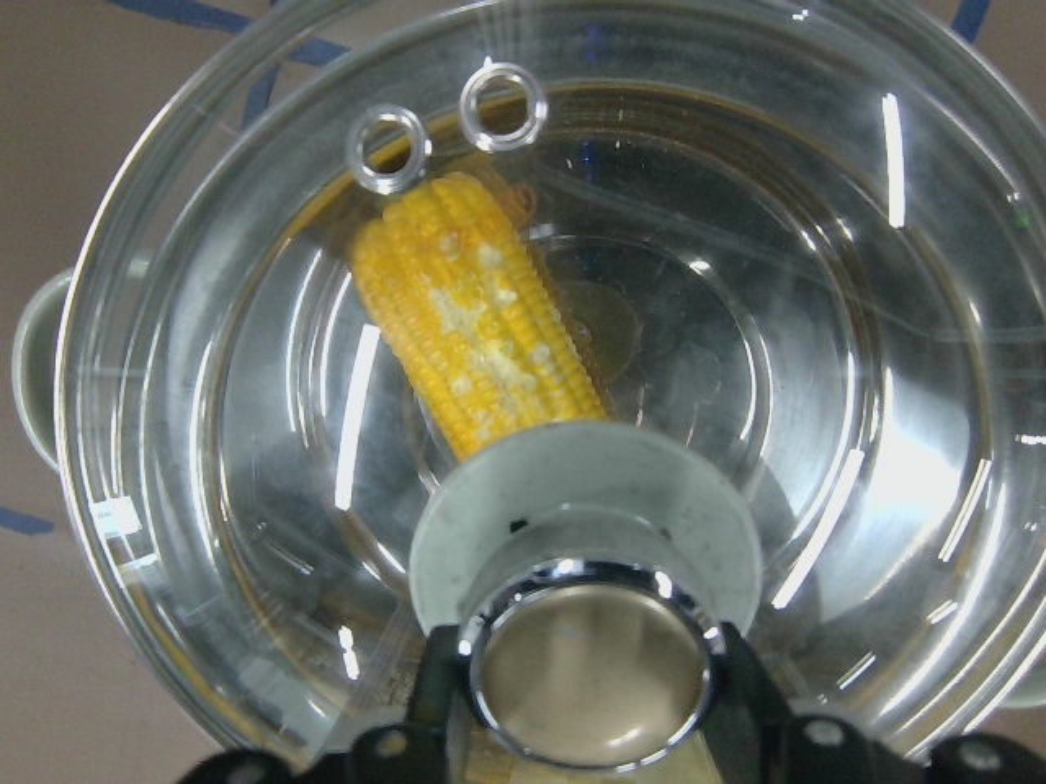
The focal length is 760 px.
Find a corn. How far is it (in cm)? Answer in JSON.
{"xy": [451, 289], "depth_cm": 21.0}
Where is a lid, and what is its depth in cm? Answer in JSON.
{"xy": [772, 204], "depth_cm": 23.3}
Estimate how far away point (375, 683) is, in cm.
23.6
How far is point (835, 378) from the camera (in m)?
0.256
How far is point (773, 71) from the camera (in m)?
0.162
